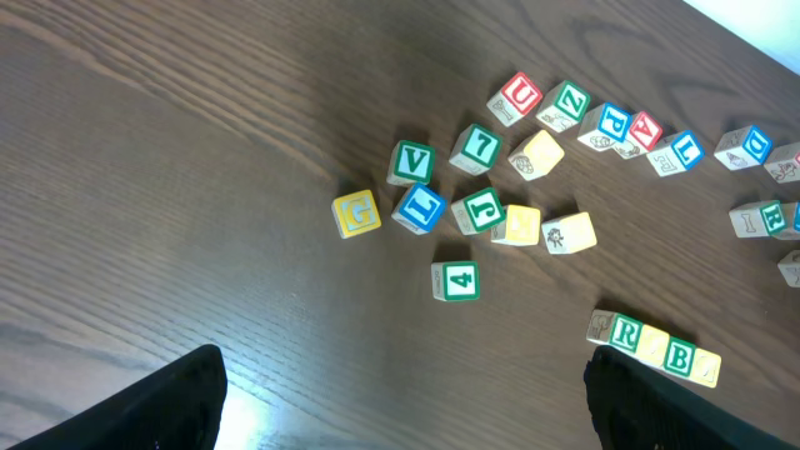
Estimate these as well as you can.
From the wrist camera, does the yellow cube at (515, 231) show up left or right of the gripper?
right
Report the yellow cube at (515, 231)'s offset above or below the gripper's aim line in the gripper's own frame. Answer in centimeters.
down 8.2
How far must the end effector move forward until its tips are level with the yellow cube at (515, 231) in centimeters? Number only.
23.2
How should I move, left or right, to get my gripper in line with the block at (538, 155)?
right
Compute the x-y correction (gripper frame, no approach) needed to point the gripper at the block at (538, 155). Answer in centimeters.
right 11.6 and down 2.8
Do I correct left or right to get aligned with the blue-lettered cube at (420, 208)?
right
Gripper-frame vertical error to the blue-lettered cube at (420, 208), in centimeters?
down 5.7
